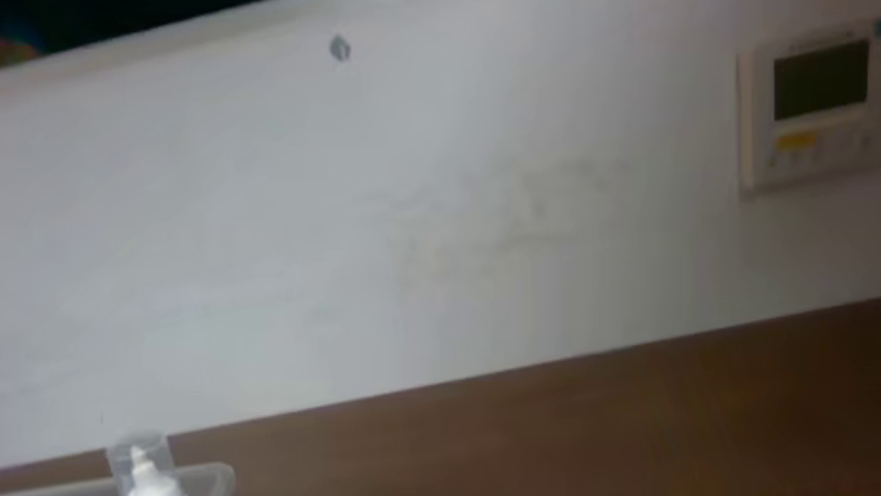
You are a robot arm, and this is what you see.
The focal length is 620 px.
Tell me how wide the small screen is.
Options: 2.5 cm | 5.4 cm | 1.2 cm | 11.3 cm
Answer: 5.4 cm
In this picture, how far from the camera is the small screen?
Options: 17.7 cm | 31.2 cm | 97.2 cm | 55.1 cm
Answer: 55.1 cm
